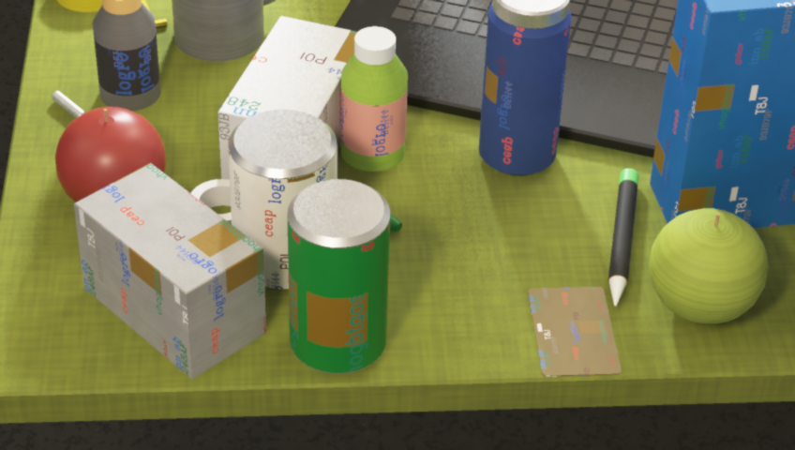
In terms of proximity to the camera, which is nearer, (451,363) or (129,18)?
(451,363)

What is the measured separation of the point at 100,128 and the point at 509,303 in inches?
12.48

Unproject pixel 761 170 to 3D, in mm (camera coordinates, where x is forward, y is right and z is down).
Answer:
(1276, 262, -40)

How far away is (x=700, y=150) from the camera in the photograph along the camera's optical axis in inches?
49.33

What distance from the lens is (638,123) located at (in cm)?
138.7

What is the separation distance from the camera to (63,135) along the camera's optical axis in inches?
50.39

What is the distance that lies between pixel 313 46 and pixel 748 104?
338mm

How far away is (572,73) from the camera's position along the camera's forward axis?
143.5 centimetres

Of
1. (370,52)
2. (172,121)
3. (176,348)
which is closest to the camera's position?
(176,348)

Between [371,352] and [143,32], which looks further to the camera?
[143,32]

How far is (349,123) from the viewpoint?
1332mm

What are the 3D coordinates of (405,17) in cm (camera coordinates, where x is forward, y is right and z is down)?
(148.7, 0.7, -17.4)

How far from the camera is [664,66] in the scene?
1444mm

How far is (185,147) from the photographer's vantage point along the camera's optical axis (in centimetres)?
136.9

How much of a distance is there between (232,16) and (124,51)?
0.11 metres

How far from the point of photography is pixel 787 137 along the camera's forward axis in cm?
125.9

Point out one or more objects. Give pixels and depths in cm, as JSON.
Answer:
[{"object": "marker", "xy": [622, 232], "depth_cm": 128.5}]

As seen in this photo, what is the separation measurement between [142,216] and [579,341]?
1.019 feet
